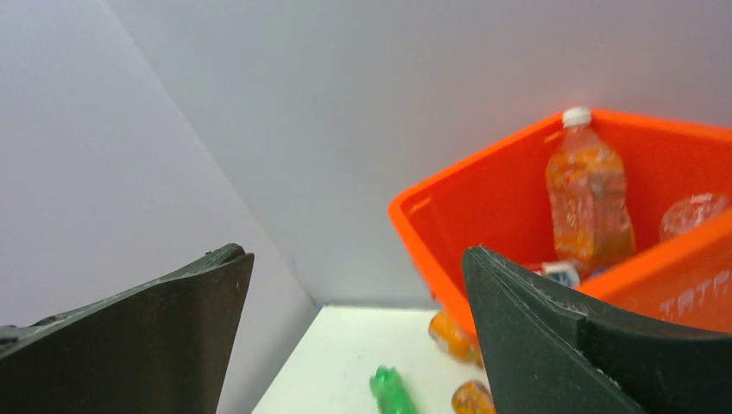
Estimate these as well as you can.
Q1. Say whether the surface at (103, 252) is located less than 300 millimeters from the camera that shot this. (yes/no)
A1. no

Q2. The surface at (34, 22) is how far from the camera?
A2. 623 millimeters

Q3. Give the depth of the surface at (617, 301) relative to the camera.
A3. 244 millimeters

